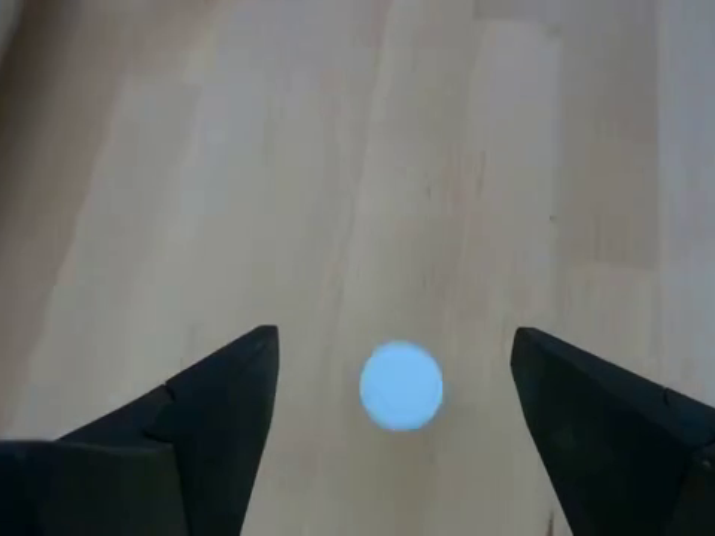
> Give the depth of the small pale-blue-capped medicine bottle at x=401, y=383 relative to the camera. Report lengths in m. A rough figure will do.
It's 0.15 m away.
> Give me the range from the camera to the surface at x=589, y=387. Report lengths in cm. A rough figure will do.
Somewhere near 8 cm.
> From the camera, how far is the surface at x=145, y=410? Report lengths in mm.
Around 69 mm.
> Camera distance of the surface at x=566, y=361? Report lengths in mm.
Close to 86 mm.
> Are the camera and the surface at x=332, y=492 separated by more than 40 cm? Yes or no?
no
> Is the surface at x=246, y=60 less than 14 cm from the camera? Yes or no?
no
